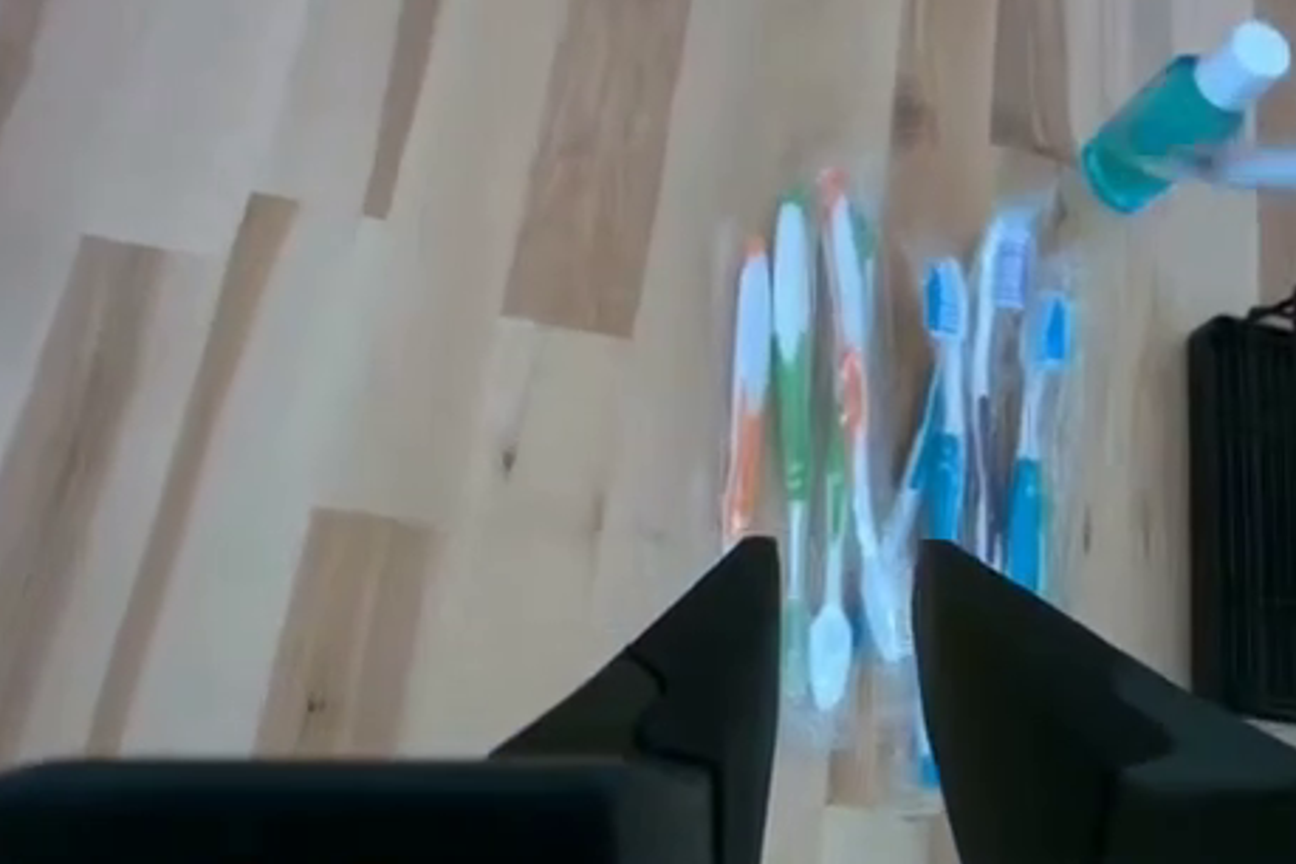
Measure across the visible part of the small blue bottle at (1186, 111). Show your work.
Physical span ~ 8.8 cm
Edge pixels: (1090, 187), (1281, 37)
Span in pixels = sqrt((1281 - 1090)**2 + (187 - 37)**2) = 243 px
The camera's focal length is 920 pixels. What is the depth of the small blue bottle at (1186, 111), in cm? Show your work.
Distance = focal length * physical span / span in pixels = 920 * 8.8 / 243 = 33.3 cm
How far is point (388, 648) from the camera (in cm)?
28.3
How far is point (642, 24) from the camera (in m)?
0.355
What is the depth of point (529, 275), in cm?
32.1
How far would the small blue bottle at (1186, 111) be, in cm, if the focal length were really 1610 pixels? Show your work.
Distance = focal length * physical span / span in pixels = 1610 * 8.8 / 243 = 58.3 cm
